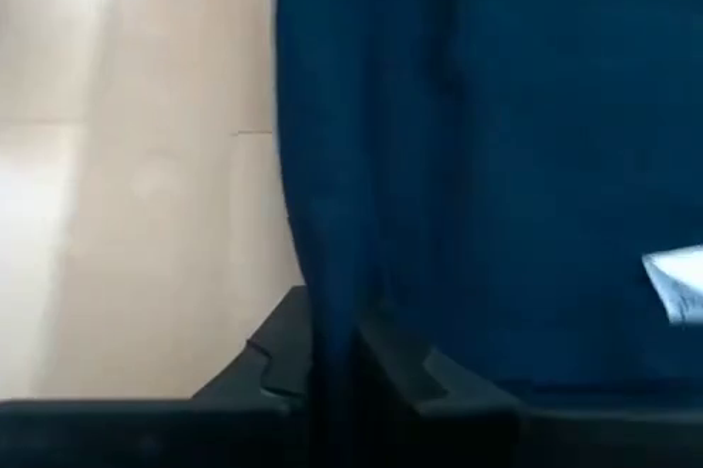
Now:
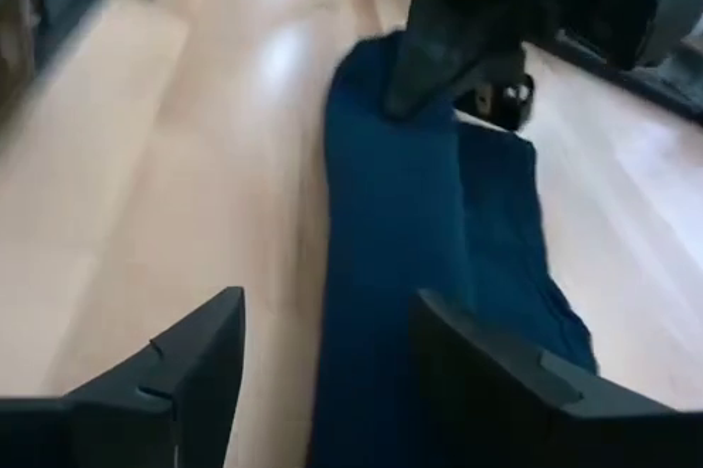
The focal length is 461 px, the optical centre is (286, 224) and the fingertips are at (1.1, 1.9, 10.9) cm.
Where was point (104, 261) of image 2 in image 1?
[89, 123]
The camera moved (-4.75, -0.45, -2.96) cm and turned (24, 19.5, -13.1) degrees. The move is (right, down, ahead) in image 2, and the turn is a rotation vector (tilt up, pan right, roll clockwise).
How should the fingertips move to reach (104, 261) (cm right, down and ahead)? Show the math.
Same point in image 1: (89, 123)
Lens distortion: small
Without the rotation = (89, 123) rotated by (-24, -19.5, 13.1) degrees = (-115, 247)
Parallax in x = -115 - 104 = -219 px
Pixels from centre = -115 - 286 = -401 px
Depth = (focal length * move right - pixels from centre * move ahead) / parallax = (461 * (-4.75) - (-401) * (-2.96)) / (-219) = (-2189.75 - 1186.96) / (-219) = -3376.71 / (-219) = 15.4 cm
Right of the camera = (x - centre x) * depth / focal length = (104 - 286) * 15.4 / 461 = -6.1 cm
Down from the camera = (y - centre y) * depth / focal length = (261 - 224) * 15.4 / 461 = 1.2 cm
From the fingertips = (right, down, depth) - fingertips = (-6.1, 1.2, 15.4) - (1.1, 1.9, 10.9) = (-7.2, -0.7, 4.5) cm
Between the fingers? no
